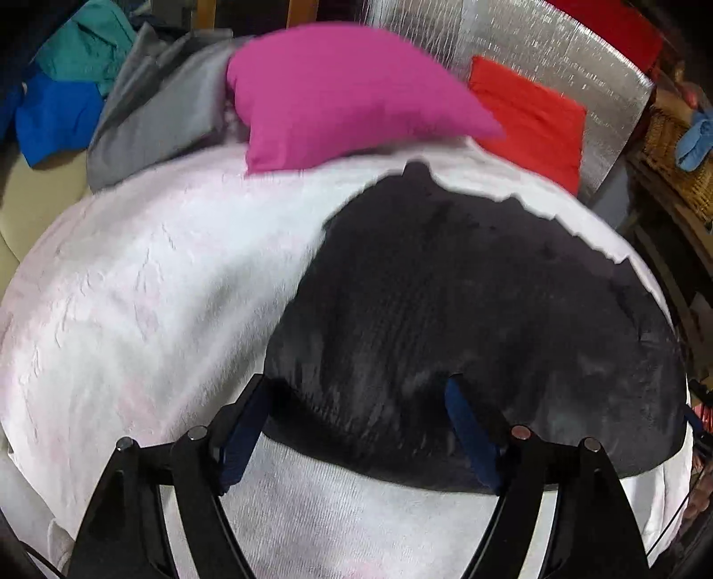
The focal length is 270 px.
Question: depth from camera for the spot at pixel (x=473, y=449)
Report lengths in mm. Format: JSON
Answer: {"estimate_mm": 76}

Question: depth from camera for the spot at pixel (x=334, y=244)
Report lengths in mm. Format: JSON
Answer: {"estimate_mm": 168}

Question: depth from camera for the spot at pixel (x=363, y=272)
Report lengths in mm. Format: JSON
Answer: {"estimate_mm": 154}

